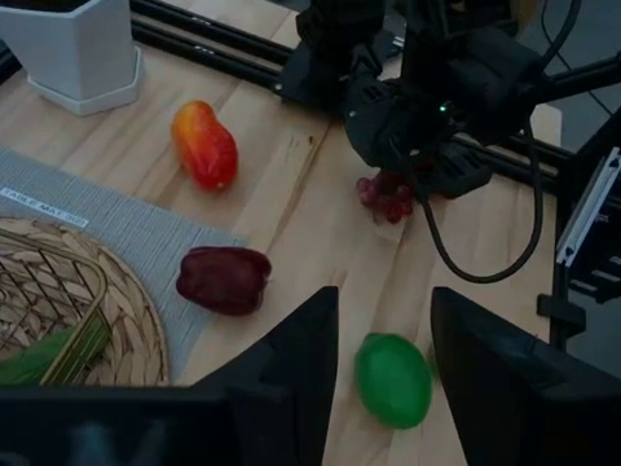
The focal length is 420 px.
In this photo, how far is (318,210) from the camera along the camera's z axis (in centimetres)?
51.3

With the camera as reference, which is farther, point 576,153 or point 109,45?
point 576,153

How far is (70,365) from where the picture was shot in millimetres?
356

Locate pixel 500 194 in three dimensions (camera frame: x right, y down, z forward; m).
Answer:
(0.266, -0.054, 0.564)

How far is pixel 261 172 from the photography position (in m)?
0.532

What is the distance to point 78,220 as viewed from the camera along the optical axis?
472 mm

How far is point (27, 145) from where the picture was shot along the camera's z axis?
0.514 meters

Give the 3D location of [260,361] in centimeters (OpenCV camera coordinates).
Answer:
(-0.8, 2.0, 6.7)

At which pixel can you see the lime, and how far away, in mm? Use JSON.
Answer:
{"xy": [391, 379], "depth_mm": 362}

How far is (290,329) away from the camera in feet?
0.262

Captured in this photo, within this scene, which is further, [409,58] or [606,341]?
[606,341]

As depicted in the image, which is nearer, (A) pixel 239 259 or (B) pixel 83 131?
(A) pixel 239 259

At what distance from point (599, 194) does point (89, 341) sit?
1.923 feet

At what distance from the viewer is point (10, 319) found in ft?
1.326

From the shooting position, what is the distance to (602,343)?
1388 mm

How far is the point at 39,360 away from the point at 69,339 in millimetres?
25

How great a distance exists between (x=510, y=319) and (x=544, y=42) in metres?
2.493

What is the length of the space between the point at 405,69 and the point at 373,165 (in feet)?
0.309
